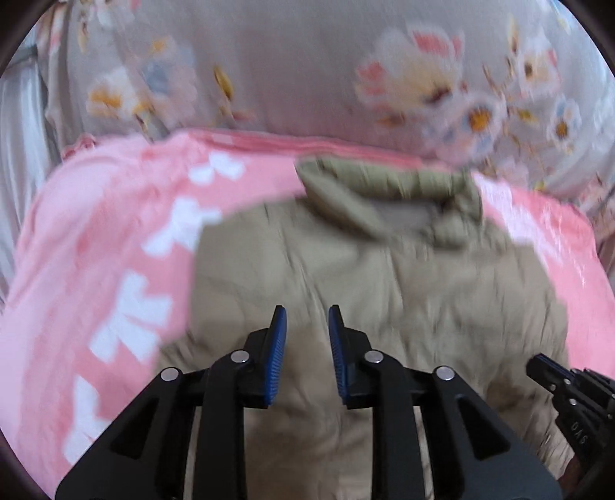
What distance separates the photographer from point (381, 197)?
28.6 centimetres

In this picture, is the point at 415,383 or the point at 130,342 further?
the point at 130,342

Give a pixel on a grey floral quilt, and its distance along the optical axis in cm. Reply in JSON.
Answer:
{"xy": [308, 69], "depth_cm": 28.4}

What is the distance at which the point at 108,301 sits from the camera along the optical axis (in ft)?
0.66

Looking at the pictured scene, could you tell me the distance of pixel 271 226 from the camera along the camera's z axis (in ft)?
0.84

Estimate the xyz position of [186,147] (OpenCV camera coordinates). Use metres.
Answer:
(-0.237, -0.202, 0.391)

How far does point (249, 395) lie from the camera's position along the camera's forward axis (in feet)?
0.20

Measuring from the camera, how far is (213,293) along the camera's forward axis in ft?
0.65

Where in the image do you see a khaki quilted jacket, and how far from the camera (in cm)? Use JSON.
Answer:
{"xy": [384, 277], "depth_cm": 21.5}

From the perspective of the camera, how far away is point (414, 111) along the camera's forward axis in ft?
1.05

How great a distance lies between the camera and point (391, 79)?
276mm

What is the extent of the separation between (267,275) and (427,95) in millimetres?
368

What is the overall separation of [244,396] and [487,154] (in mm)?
620

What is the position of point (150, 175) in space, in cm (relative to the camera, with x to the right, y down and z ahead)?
(-26.3, -12.6, 32.2)

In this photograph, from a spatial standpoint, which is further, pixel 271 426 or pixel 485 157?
pixel 485 157

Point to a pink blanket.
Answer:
(96, 250)

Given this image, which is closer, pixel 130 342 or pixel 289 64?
pixel 130 342

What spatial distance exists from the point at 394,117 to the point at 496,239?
257 millimetres

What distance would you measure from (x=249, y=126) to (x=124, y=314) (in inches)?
14.72

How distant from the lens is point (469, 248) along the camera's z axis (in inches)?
9.93
